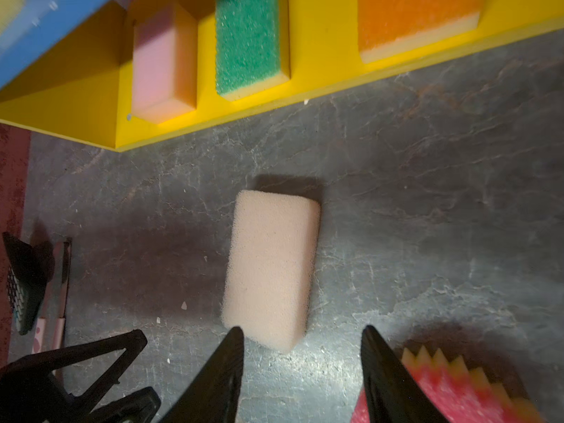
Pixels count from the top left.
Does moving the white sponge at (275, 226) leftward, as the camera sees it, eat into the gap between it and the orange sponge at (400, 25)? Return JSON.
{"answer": "no"}
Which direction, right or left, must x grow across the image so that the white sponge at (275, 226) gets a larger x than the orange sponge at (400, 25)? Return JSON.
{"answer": "left"}
